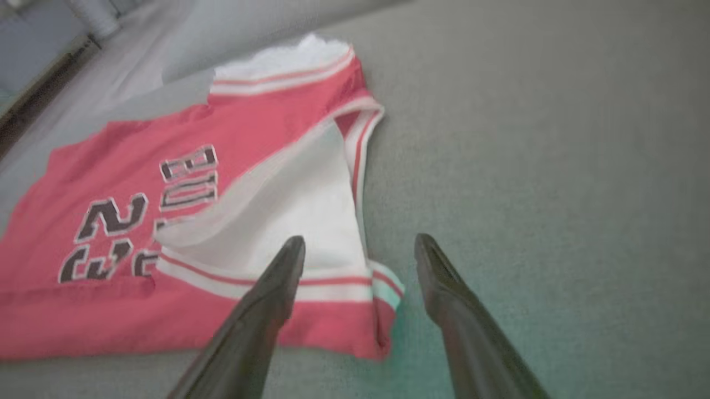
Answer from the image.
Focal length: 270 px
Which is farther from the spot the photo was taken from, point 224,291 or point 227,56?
point 227,56

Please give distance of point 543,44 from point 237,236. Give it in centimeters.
30.1

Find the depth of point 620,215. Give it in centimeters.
14.9

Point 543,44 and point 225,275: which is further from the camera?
point 543,44

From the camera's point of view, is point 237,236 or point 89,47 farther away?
point 89,47

